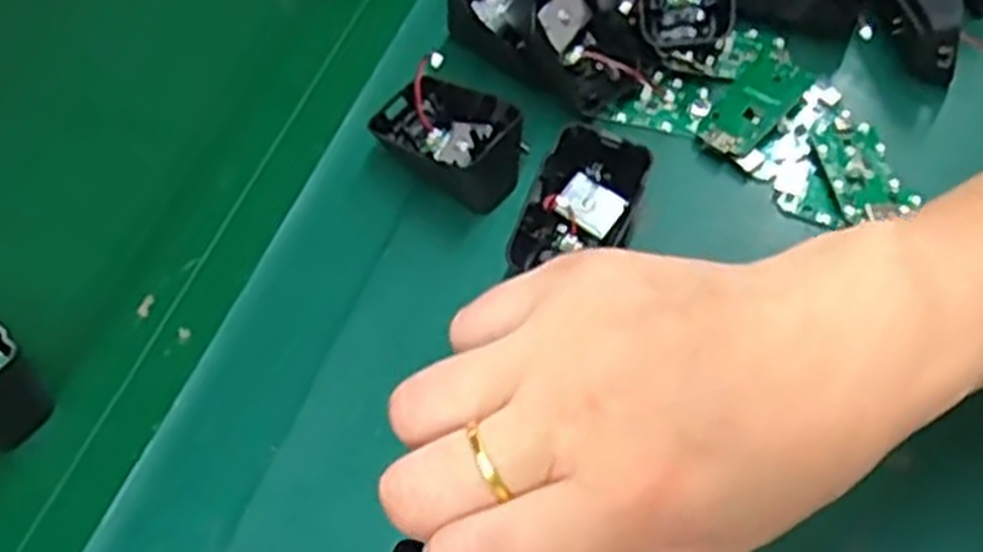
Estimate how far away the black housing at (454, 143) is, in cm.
42.4
